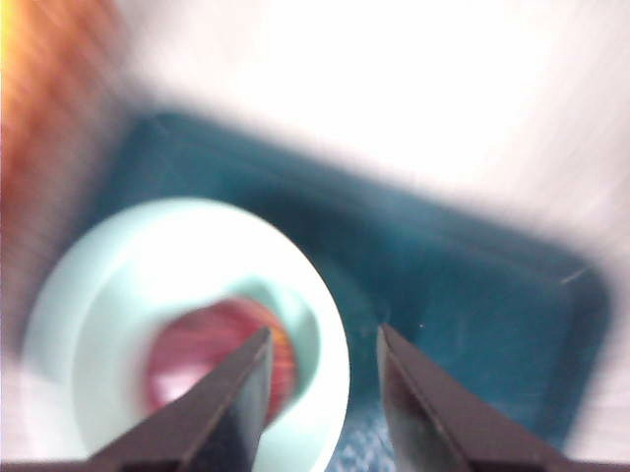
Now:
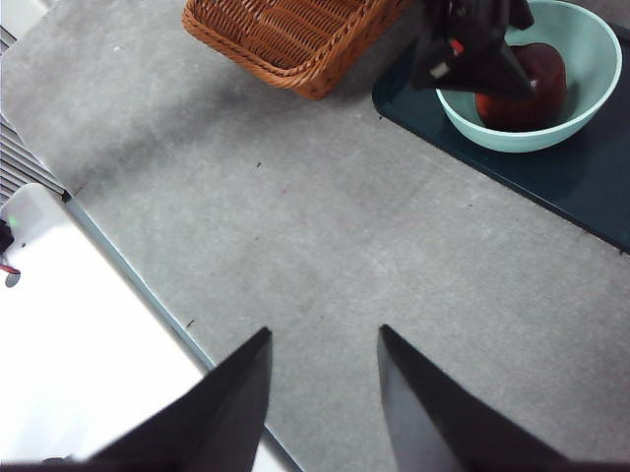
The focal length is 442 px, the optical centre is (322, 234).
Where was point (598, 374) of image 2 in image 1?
out of view
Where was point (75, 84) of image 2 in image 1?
out of view
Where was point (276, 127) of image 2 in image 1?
out of view
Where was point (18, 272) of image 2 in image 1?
out of view
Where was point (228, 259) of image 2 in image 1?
out of view
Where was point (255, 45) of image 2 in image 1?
out of view
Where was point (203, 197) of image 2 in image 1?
out of view
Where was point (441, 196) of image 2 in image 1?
out of view
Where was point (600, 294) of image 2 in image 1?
out of view
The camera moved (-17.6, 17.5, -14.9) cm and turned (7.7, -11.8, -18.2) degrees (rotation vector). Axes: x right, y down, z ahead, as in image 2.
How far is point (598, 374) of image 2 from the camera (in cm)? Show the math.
Same point in image 1: out of view, so can't triangulate
Depth ~ 27.6 cm
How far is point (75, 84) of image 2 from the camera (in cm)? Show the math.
Same point in image 1: out of view, so can't triangulate
Depth ~ 56.4 cm
